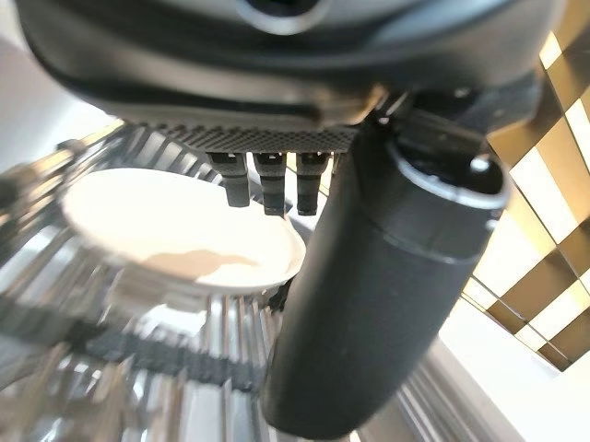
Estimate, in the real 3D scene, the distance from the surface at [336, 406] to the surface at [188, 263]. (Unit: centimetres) 19.6 centimetres
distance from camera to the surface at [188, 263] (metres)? 0.228 metres
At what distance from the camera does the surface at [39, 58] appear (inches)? 1.9 inches
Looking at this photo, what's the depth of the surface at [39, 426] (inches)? 4.5 inches
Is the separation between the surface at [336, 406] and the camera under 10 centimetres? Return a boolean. true
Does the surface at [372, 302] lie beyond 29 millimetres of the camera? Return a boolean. true
